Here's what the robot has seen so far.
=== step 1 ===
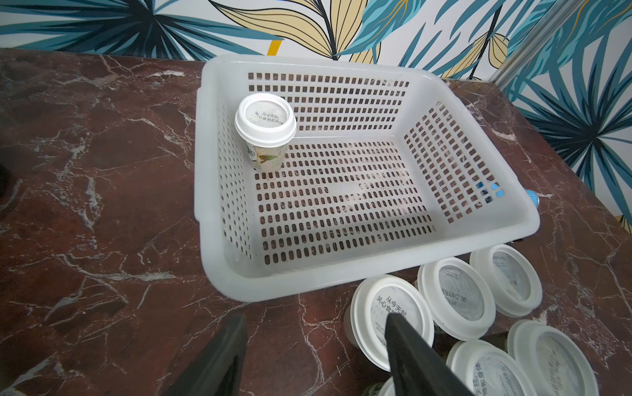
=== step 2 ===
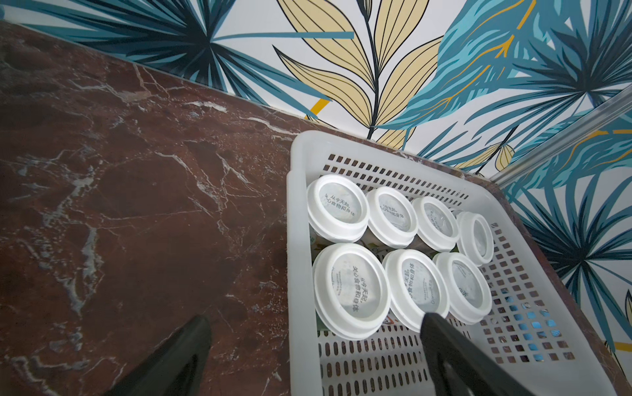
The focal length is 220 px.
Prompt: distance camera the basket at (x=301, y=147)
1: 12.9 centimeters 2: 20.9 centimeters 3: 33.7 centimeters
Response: 2

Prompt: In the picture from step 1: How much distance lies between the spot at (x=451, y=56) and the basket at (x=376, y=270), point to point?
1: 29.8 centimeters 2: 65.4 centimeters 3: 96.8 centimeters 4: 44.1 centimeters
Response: 2

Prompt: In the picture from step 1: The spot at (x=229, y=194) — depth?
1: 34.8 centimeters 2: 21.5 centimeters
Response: 2

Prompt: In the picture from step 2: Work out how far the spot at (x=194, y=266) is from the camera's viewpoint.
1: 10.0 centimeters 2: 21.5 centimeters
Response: 2

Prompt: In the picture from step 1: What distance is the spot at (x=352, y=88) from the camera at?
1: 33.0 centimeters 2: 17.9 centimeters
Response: 1

